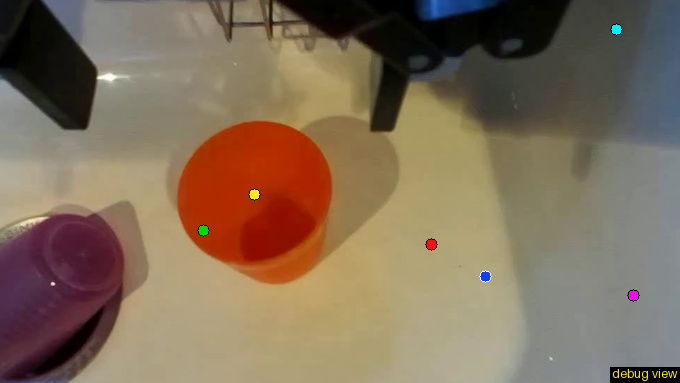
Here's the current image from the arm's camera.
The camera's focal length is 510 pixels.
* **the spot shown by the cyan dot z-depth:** 391 mm
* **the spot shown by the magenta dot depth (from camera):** 316 mm
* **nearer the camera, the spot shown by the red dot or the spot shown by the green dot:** the spot shown by the green dot
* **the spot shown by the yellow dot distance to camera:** 296 mm
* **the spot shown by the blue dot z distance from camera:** 319 mm
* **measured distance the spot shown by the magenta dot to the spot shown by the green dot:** 254 mm
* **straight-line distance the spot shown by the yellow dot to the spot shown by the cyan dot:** 304 mm
